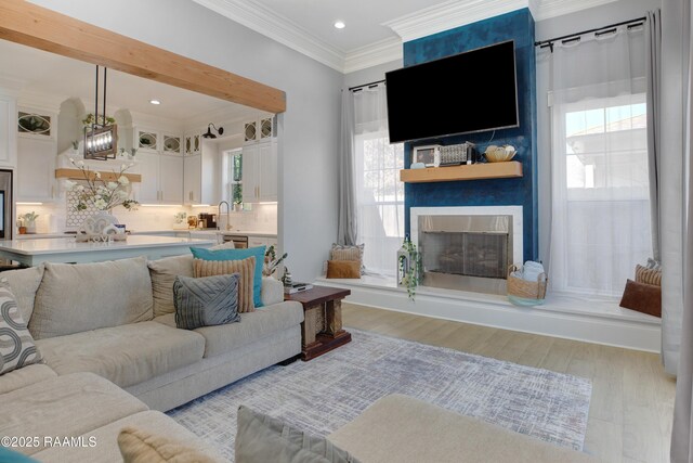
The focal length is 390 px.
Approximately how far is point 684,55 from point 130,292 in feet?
12.0

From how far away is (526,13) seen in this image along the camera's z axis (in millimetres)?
3910

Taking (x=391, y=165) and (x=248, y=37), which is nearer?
(x=248, y=37)

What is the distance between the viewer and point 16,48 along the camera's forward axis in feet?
14.2

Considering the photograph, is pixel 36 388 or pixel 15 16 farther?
pixel 15 16

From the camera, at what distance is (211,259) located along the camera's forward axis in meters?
2.79

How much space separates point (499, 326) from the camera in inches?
150

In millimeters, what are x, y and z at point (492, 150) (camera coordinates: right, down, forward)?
(1507, -840, 4016)

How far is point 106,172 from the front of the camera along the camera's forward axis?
647 centimetres

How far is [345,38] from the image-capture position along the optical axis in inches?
192

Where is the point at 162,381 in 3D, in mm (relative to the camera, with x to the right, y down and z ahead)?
(-985, 802, 2084)

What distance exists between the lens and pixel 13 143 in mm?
5227

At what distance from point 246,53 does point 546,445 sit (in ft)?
13.9

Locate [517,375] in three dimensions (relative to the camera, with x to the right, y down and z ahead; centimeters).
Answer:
(118, 99, 268)

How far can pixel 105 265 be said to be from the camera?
2.49 meters

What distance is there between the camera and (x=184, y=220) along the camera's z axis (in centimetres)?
788

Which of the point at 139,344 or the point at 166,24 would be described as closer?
the point at 139,344

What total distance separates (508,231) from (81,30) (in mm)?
4151

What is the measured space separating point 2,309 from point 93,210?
566cm

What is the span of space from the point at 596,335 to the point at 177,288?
11.1 ft

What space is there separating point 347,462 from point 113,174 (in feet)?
23.8

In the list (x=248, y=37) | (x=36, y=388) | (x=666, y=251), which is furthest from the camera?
(x=248, y=37)

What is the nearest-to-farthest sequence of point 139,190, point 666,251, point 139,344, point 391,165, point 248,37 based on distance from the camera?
point 139,344 < point 666,251 < point 248,37 < point 391,165 < point 139,190
